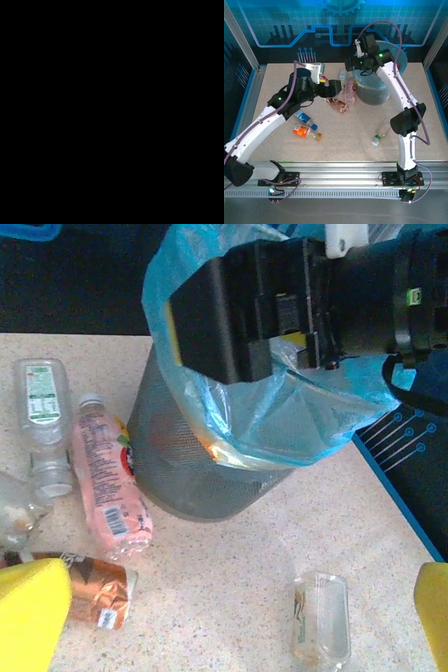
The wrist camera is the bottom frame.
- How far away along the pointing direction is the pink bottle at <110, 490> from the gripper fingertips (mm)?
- 257mm
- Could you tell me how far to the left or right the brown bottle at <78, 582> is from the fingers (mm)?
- left: 146mm
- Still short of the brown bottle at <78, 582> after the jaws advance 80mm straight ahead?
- yep
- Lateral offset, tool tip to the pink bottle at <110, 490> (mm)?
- left: 141mm
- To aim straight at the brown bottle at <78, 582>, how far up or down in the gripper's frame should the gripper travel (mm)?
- down: 184mm
